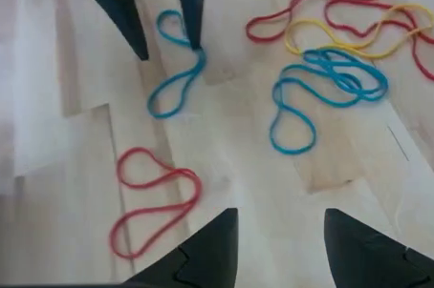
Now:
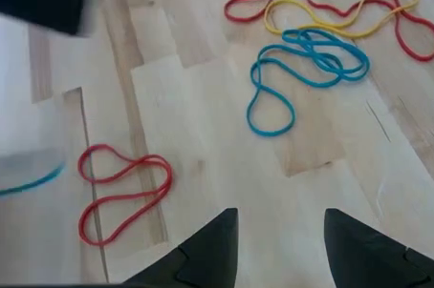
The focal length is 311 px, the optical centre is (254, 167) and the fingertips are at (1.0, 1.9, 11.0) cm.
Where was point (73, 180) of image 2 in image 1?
[104, 192]
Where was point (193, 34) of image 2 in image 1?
[216, 53]
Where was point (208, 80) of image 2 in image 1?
[232, 99]
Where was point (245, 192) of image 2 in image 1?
[268, 208]
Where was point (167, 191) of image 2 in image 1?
[194, 206]
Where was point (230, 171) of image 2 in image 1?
[254, 188]
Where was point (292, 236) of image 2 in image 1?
[311, 246]
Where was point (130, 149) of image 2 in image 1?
[158, 164]
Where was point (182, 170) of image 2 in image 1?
[208, 185]
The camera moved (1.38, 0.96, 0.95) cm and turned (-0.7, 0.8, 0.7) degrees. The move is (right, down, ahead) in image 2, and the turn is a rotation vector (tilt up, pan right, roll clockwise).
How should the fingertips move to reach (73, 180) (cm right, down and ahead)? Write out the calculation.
Same point in image 1: (104, 192)
Lens distortion: small
Without the rotation = (104, 192) rotated by (0.7, -0.8, -0.7) degrees = (99, 190)
Disparity in x = 99 - 73 = 26 px
Pixels from centre = 99 - 254 = -155 px
Depth = (focal length × move right - pixels from centre × move ahead) / disparity = (311 × 1.38 - (-155) × 0.95) / 26 = (429.18 - (-147.25)) / 26 = 576.43 / 26 = 22.2 cm
Right of the camera ≈ -13.1 cm
Down from the camera ≈ 0.9 cm
From the fingertips = (right, down, depth) - fingertips = (-13.1, 0.9, 22.2) - (1.0, 1.9, 11.0) = (-14.1, -1.0, 11.2) cm
Between the fingers? no
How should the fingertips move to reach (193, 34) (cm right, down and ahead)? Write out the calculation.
Same point in image 1: (216, 53)
Lens distortion: small
Without the rotation = (216, 53) rotated by (0.7, -0.8, -0.7) degrees = (210, 49)
Disparity in x = 210 - 193 = 17 px
Pixels from centre = 210 - 254 = -44 px
Depth = (focal length × move right - pixels from centre × move ahead) / disparity = (311 × 1.38 - (-44) × 0.95) / 17 = (429.18 - (-41.8)) / 17 = 470.98 / 17 = 27.7 cm
Right of the camera ≈ -5.4 cm
Down from the camera ≈ -12.0 cm
From the fingertips = (right, down, depth) - fingertips = (-5.4, -12.0, 27.7) - (1.0, 1.9, 11.0) = (-6.4, -13.9, 16.7) cm
Between the fingers? no
